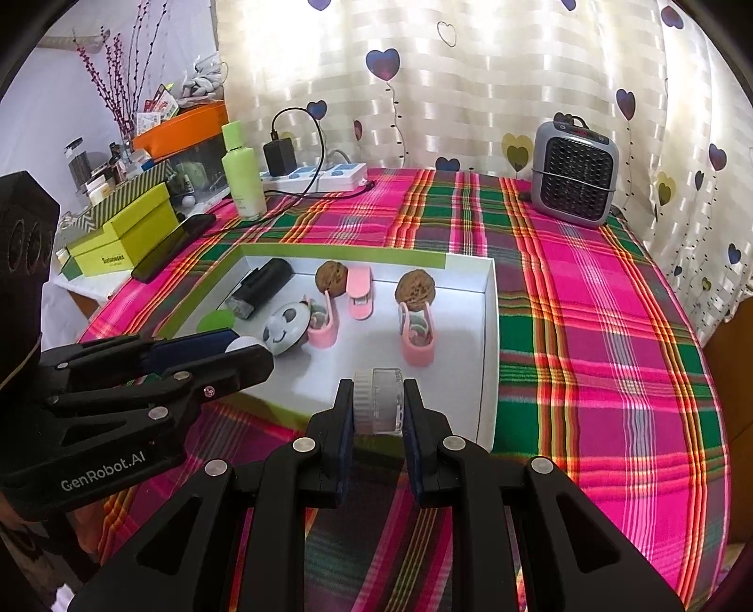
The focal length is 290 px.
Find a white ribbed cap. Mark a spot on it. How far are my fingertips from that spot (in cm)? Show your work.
Where the fingertips would meet: pixel (377, 395), depth ~ 12.9 cm
White ribbed cap: pixel (377, 390), depth ~ 10.3 cm
Forward = object depth - fingertip depth = 10.3 - 12.9 = -2.6 cm
Right of the fingertips ~ 0.0 cm
Down from the fingertips ~ -1.0 cm
Distance = sqrt(forward**2 + right**2 + down**2) = sqrt((-2.6)**2 + 0.0**2 + (-1.0)**2) = 2.8 cm
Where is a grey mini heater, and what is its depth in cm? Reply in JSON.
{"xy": [576, 162], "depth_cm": 25.2}
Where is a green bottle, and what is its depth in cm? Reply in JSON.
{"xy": [239, 162], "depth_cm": 32.9}
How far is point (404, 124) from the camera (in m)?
0.45
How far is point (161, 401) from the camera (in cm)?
7.8
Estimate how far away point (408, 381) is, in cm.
11.1
